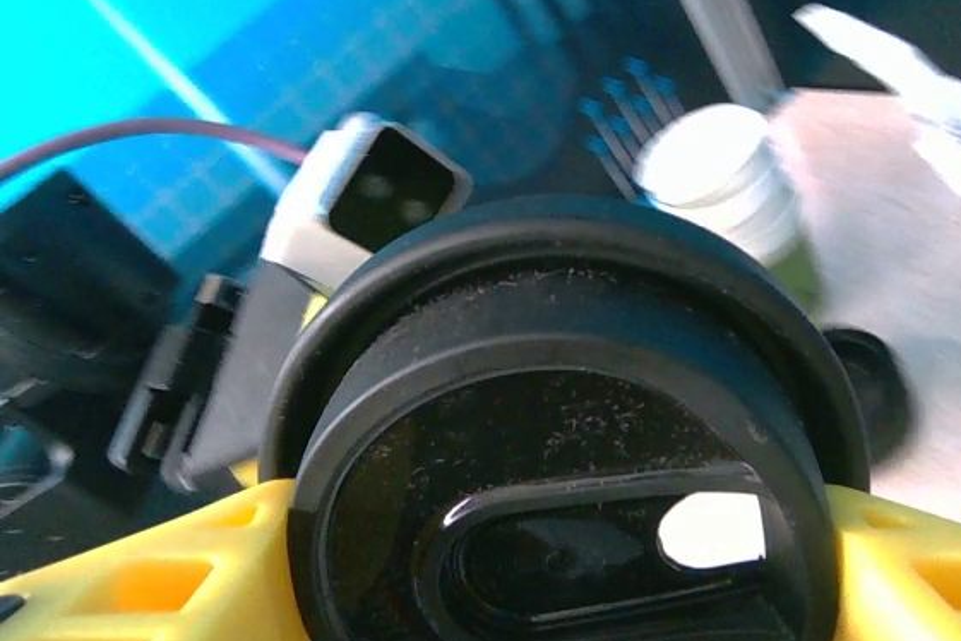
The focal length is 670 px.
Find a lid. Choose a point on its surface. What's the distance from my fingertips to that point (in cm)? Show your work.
Where the fingertips would meet: at (560, 523), depth ≈ 9.3 cm
Lid: at (703, 148), depth ≈ 46.1 cm
Ahead = object depth − fingertip depth = 46.1 − 9.3 = 36.8 cm
Right of the fingertips ≈ 10.3 cm
Down from the fingertips ≈ -12.1 cm
Total distance = √(ahead² + right² + down²) = √(36.8² + 10.3² + (-12.1)²) = 40.1 cm
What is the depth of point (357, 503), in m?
0.08
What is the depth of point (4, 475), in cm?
24.4
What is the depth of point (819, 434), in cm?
9.1
